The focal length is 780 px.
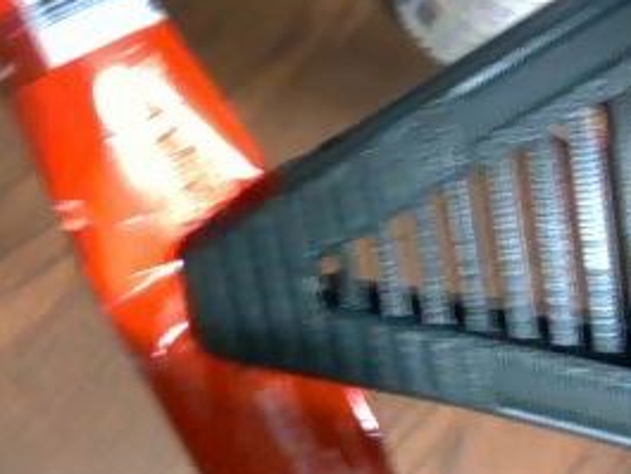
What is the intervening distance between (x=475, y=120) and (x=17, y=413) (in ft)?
0.953

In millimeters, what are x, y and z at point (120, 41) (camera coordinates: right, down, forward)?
(-20, -20, 82)

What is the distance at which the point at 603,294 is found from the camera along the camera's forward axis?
0.267 ft

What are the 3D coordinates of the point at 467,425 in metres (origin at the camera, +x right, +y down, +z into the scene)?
(0.077, 0.095, 0.387)

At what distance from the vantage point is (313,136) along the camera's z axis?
0.407 m

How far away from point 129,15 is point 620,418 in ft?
0.220

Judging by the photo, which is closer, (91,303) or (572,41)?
(572,41)

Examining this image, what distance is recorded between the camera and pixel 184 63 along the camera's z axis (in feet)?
0.290

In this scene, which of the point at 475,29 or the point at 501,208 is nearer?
the point at 501,208

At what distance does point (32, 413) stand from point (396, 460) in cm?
16.9

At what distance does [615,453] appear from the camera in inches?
16.22

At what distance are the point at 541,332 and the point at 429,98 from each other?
0.027 meters

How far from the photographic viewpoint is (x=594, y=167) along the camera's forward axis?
7.9cm

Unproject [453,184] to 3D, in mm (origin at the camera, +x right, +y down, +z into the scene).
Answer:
(14, -5, 81)

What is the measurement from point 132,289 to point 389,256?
0.096 ft

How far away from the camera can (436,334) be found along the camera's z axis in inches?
3.26

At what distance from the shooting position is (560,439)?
403 millimetres

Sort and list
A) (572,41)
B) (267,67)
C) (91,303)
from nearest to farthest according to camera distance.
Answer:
1. (572,41)
2. (91,303)
3. (267,67)

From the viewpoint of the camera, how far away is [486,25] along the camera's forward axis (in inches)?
16.17

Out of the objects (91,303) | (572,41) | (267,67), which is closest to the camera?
(572,41)

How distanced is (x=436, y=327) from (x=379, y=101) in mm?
354

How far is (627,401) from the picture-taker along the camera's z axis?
80 millimetres

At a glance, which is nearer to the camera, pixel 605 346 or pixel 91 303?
pixel 605 346
